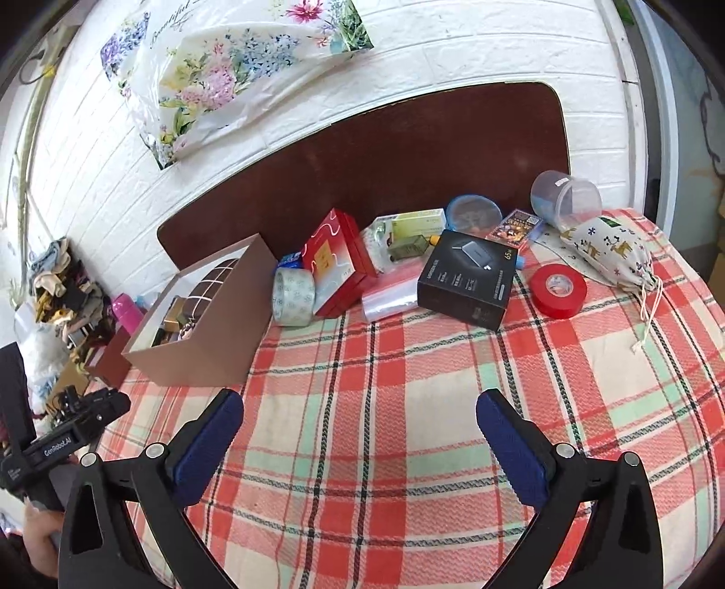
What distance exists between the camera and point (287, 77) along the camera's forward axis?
29.8 cm

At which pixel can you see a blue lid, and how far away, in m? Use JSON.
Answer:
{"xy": [474, 213], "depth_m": 0.396}

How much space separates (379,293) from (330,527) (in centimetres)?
28.1

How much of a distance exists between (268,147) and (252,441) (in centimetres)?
45.7

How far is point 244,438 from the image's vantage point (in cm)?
31.1

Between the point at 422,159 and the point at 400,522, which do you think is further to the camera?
the point at 422,159

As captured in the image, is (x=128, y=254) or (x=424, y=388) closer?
(x=424, y=388)

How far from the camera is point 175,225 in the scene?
50.5cm

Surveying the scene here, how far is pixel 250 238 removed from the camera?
0.497 meters

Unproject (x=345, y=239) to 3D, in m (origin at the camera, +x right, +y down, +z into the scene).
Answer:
(-0.021, -0.095, 0.372)

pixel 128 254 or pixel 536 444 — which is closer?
pixel 536 444

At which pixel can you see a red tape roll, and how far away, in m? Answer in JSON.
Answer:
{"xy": [558, 290], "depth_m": 0.266}

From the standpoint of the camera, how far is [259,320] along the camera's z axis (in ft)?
1.491

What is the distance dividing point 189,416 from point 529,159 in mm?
690

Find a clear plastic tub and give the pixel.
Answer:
[566, 198]

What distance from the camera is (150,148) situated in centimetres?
35.3

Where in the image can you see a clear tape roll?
[293,294]

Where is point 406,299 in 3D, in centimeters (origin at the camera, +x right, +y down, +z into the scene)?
(5.7, -1.2, 34.7)

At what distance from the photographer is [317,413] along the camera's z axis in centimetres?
30.4

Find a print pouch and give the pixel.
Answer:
(610, 251)

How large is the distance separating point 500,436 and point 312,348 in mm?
330

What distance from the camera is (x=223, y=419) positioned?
0.273ft

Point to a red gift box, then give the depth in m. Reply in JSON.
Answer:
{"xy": [333, 261], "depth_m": 0.379}
